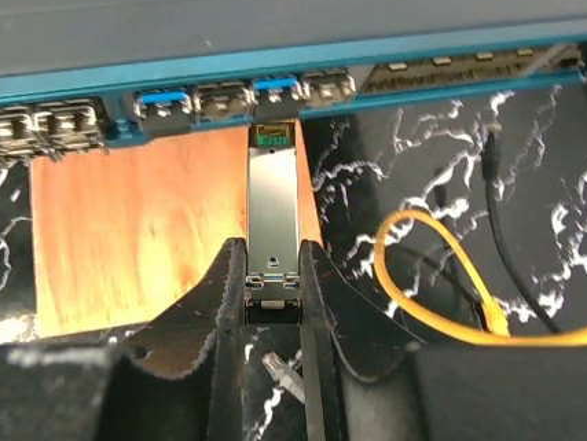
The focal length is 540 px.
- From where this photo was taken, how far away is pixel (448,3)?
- around 0.142 meters
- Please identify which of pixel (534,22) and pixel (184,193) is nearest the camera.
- pixel (534,22)
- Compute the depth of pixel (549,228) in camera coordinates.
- around 0.464 meters
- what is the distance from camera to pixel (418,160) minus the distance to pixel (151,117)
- around 0.335 meters
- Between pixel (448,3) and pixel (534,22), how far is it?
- around 0.025 meters
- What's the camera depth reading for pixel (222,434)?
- around 0.072 meters
